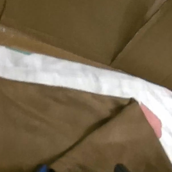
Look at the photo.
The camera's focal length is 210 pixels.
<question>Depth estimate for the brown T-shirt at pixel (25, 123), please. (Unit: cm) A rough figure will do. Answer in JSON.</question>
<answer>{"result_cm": 18}</answer>
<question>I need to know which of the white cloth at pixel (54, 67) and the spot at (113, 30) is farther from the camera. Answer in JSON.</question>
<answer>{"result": "spot at (113, 30)"}</answer>
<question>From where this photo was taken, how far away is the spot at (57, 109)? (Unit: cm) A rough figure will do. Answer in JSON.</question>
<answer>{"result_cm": 21}</answer>
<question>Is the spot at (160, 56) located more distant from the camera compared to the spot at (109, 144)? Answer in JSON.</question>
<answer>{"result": true}</answer>
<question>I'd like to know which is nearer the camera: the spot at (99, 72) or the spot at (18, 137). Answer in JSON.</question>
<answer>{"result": "spot at (18, 137)"}</answer>
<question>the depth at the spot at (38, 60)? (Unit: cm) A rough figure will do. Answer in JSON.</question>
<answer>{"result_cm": 26}</answer>
